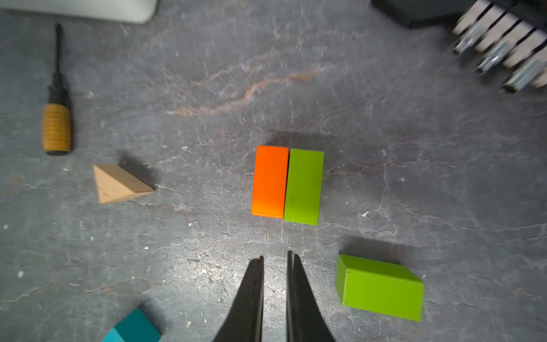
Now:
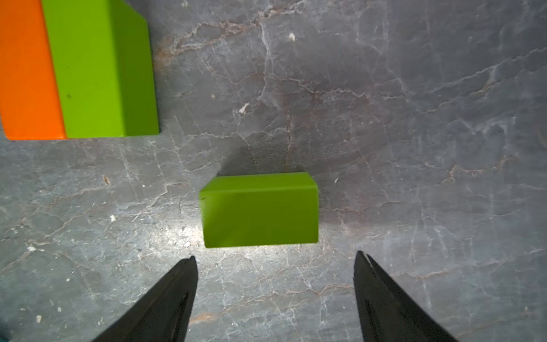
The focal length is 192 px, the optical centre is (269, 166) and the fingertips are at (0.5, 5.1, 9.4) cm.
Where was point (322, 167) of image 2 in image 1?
[414, 264]
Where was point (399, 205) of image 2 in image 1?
[473, 308]
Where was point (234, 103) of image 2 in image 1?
[359, 210]
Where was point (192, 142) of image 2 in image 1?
[327, 227]
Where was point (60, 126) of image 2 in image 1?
[282, 212]
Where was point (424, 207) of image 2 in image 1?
[493, 315]
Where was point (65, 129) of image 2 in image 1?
[284, 215]
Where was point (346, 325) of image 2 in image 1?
out of view
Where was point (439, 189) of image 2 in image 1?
[506, 303]
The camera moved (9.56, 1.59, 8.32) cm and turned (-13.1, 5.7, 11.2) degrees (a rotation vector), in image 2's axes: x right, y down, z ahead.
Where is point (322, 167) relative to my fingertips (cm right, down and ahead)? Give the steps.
In image 1: (414, 264)
Lens distortion: small
With the camera's turn undone = (414, 264) rotated by (13.1, -5.7, -11.2) degrees = (388, 186)
Disparity in x = 388 - 322 = 66 px
Pixels from centre = 388 - 269 = 119 px
Depth = (focal length × move right - pixels from centre × move ahead) / disparity = (192 × 9.56 - 119 × 8.32) / 66 = (1835.52 - 990.08) / 66 = 845.44 / 66 = 12.8 cm
Right of the camera = (x - centre x) × depth / focal length = (322 - 269) × 12.8 / 192 = 3.5 cm
Down from the camera = (y - centre y) × depth / focal length = (167 - 166) × 12.8 / 192 = 0.1 cm
Offset = (right, down, depth) - fingertips = (3.5, 0.1, 12.8) - (0.5, 5.1, 9.4) = (3.0, -5.0, 3.4) cm
Between the fingers? no
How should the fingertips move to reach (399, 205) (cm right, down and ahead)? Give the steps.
In image 1: (473, 308)
Lens distortion: small
With the camera's turn undone = (473, 308) rotated by (13.1, -5.7, -11.2) degrees = (434, 209)
Disparity in x = 434 - 399 = 35 px
Pixels from centre = 434 - 269 = 165 px
Depth = (focal length × move right - pixels from centre × move ahead) / disparity = (192 × 9.56 - 165 × 8.32) / 35 = (1835.52 - 1372.8) / 35 = 462.72 / 35 = 13.2 cm
Right of the camera = (x - centre x) × depth / focal length = (399 - 269) × 13.2 / 192 = 8.9 cm
Down from the camera = (y - centre y) × depth / focal length = (205 - 166) × 13.2 / 192 = 2.7 cm
Offset = (right, down, depth) - fingertips = (8.9, 2.7, 13.2) - (0.5, 5.1, 9.4) = (8.4, -2.4, 3.8) cm
Between the fingers? no
